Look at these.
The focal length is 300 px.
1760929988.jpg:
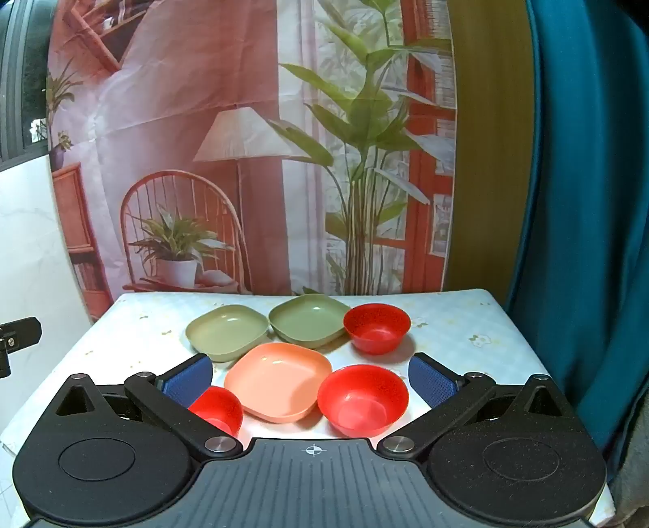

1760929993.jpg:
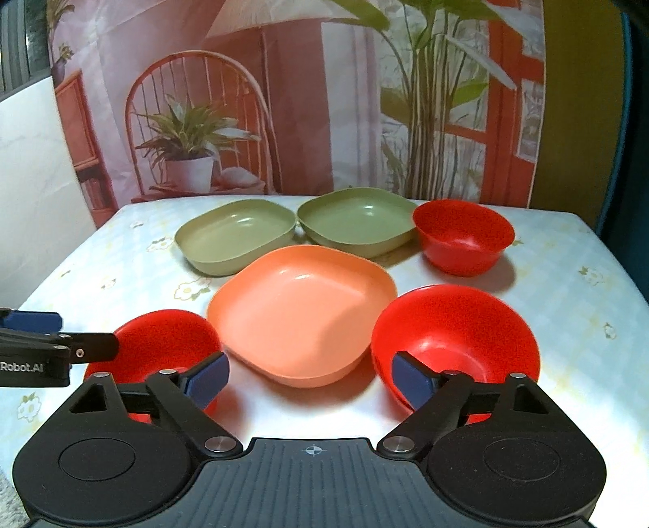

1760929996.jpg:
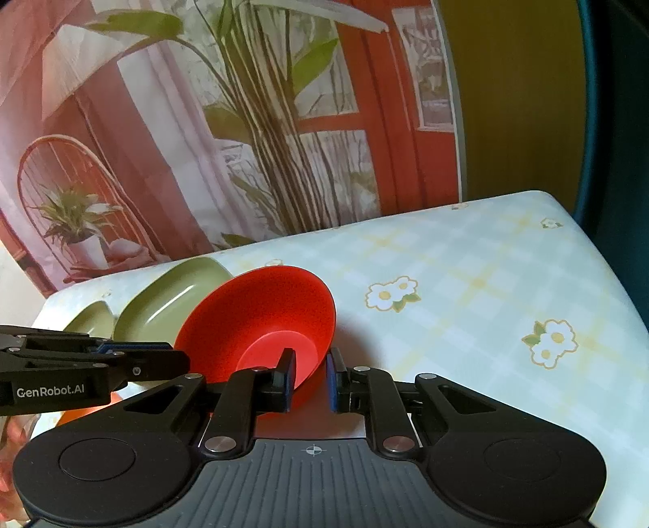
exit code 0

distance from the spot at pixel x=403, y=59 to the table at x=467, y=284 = 24 cm
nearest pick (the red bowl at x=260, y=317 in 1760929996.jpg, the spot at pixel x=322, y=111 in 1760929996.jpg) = The red bowl at x=260, y=317 in 1760929996.jpg
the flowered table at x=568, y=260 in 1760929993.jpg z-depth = 30 cm
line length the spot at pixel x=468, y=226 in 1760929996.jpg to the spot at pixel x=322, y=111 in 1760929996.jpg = 20 cm
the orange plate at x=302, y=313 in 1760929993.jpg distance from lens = 28 cm
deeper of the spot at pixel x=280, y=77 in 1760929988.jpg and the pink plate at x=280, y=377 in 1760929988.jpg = The spot at pixel x=280, y=77 in 1760929988.jpg
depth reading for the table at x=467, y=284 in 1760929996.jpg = 23 cm
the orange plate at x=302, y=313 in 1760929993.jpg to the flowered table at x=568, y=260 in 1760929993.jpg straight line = 36 cm
